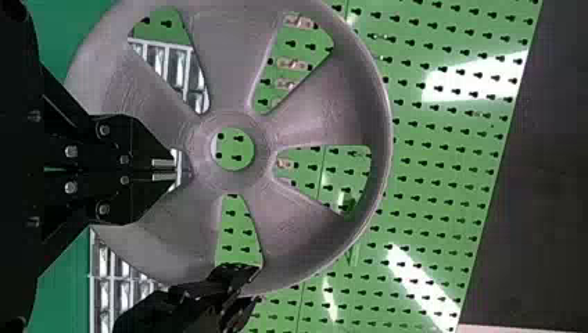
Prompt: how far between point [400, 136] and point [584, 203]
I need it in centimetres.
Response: 68.6

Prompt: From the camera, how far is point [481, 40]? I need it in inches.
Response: 30.1

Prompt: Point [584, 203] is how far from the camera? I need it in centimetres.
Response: 94.4

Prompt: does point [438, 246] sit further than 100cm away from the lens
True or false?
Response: False.

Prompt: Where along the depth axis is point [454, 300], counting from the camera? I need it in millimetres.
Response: 895

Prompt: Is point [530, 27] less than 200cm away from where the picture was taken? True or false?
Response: True.

